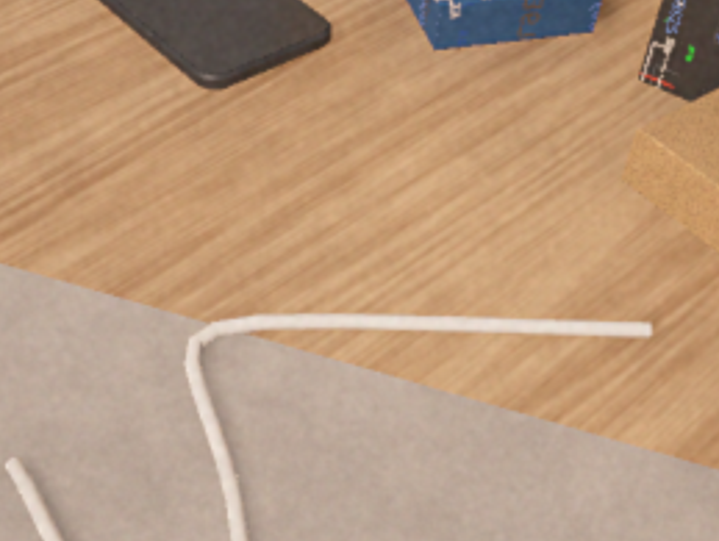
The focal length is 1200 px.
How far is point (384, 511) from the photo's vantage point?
38.5 centimetres

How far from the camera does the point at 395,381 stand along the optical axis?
1.398 feet

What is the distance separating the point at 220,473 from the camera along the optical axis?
386 millimetres

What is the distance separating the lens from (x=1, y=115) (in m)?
0.518

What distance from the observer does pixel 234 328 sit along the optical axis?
43.3 centimetres
